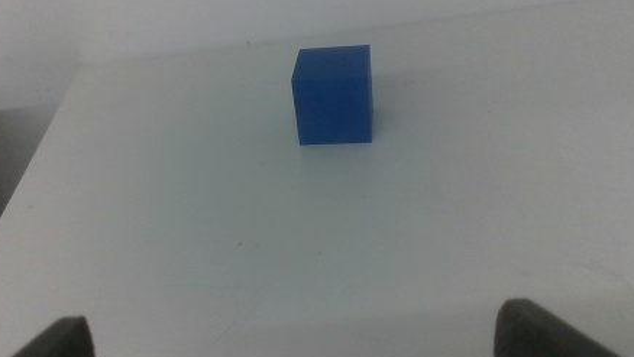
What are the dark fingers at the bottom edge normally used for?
gripping objects
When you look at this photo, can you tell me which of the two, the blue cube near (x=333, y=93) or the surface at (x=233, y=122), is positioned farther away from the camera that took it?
the surface at (x=233, y=122)
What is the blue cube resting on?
The blue cube is on a pale, flat surface.
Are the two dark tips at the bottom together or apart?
apart
